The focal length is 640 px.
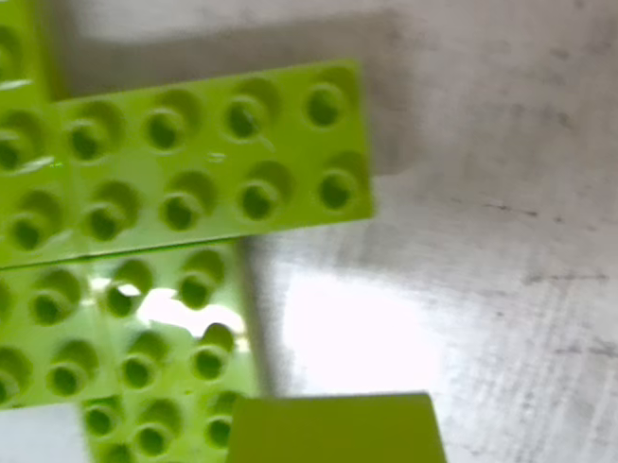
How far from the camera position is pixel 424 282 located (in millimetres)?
160

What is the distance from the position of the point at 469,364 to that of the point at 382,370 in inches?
0.89

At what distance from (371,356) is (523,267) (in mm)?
44

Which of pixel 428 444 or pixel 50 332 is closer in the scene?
pixel 428 444

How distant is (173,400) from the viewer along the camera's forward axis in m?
0.150

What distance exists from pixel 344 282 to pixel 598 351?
6.8 centimetres

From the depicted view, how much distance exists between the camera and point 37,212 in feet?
0.449

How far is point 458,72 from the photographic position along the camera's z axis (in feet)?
0.477

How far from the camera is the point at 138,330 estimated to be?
145 mm

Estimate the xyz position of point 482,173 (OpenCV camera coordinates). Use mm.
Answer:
(43, -14, 152)

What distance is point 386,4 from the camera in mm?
142

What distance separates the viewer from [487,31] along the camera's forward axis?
142mm

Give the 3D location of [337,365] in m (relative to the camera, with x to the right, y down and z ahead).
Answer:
(0.008, 0.032, 0.167)

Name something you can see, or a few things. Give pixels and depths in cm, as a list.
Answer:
- small lime green brick (334,447): 9.4 cm
- flat pinwheel cross (84,221): 13.5 cm

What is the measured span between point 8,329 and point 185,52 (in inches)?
2.77

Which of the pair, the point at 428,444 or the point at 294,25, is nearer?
the point at 428,444

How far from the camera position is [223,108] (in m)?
0.125
